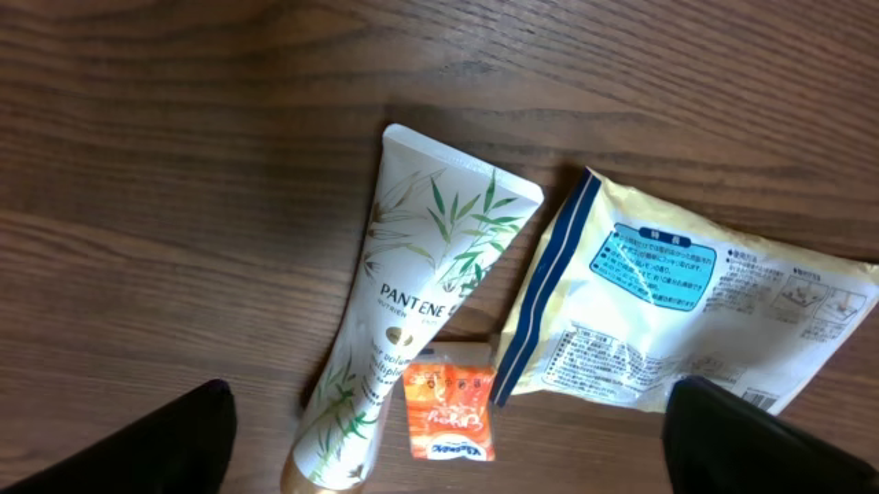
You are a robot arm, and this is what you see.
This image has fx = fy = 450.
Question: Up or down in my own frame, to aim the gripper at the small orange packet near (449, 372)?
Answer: It's down in the gripper's frame.

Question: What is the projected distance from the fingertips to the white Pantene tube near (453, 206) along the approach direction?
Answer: Still 11.3 centimetres.

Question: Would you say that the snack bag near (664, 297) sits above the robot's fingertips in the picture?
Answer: Yep.

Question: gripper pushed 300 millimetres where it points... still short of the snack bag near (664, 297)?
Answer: Nope.

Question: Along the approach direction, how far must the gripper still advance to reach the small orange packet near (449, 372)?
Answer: 11.6 centimetres more.

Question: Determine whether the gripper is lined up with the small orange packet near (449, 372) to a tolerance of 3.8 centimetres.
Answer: Nope.

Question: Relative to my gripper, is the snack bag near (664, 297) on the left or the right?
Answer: That's right.

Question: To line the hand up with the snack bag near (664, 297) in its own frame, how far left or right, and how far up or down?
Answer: Shift 11.1 centimetres to the right and 4.7 centimetres down.

